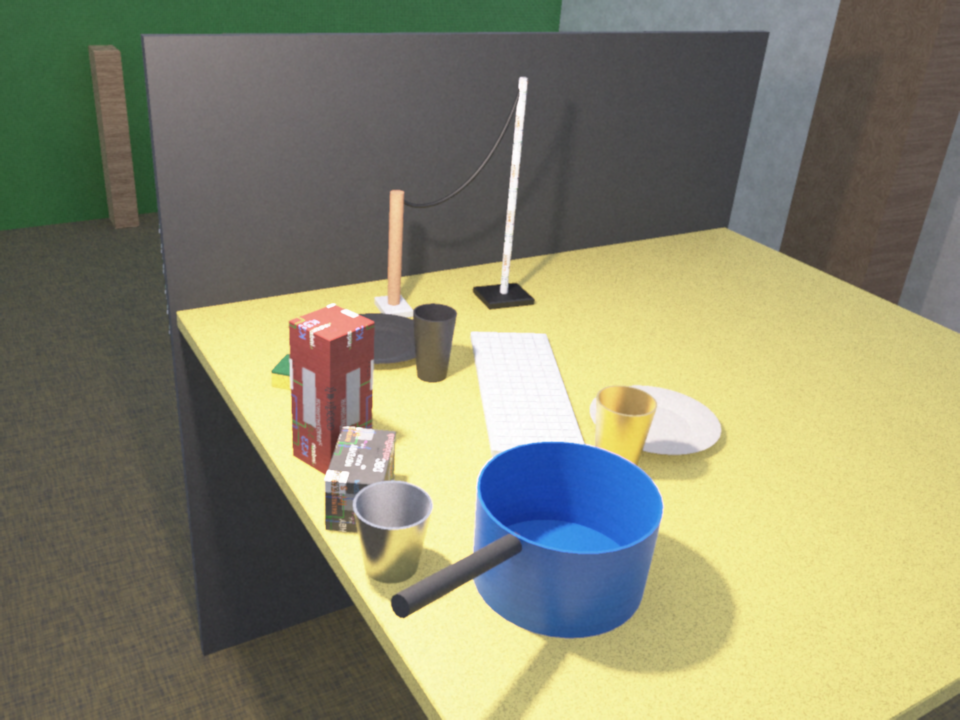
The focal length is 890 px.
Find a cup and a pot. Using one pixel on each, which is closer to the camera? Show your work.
Cup: pixel (433, 340), depth ≈ 133.3 cm
Pot: pixel (558, 515), depth ≈ 108.5 cm
Comparison: 108.5 < 133.3
Closer: pot
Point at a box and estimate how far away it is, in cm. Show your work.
Pixel: (329, 380)
Edge pixels: (291, 389), (372, 389)
Size in the image = 372 - 291 = 81 px
Real size ≈ 10.1 cm
Distance = focal length · real size / size in the image = 890 · 10.1 / 81 = 111.0 cm
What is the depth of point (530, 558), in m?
0.882
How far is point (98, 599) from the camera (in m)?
2.024
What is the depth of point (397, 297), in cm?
157.5
